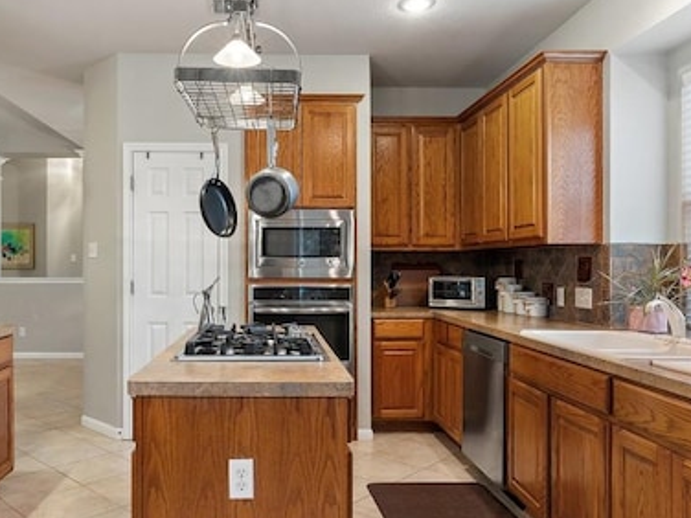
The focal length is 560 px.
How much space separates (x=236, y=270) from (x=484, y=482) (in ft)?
6.64

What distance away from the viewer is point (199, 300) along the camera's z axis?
12.4 ft

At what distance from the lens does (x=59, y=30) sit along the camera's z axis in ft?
10.8

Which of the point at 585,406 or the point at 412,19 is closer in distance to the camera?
the point at 585,406

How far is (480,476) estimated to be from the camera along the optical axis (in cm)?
332

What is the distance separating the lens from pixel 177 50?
373cm

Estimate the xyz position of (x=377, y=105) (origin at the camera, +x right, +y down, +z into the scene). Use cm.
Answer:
(24, -127, 475)

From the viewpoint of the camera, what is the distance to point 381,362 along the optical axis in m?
3.99

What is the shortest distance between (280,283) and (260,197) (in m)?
1.38

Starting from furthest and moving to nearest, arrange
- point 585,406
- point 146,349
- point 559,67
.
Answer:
point 146,349
point 559,67
point 585,406

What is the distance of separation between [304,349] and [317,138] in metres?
2.15

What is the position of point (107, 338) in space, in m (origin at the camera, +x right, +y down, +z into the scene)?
(-1.69, 0.57, 3.77)

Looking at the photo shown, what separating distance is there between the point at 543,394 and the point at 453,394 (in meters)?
1.17

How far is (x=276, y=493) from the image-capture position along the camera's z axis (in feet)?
5.24

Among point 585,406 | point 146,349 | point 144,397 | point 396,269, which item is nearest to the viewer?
point 144,397

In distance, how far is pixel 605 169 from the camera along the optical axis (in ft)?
10.5

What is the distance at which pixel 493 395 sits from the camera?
3.04 m

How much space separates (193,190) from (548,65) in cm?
230

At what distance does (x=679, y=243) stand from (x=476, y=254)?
181cm

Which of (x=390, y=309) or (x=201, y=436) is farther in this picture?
(x=390, y=309)

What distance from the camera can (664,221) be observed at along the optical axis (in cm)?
320

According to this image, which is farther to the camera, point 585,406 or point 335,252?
point 335,252

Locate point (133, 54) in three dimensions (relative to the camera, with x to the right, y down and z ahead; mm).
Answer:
(-1476, -1420, 3740)
